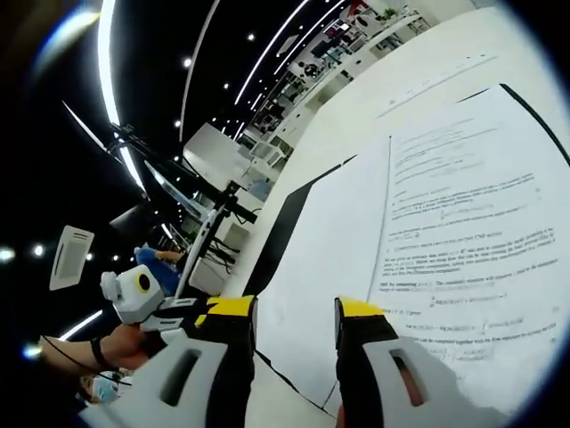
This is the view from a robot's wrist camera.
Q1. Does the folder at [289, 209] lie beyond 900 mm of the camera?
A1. No.

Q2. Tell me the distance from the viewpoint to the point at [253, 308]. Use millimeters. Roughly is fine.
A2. About 84 mm.

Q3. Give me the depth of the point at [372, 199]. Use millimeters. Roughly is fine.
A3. About 187 mm.

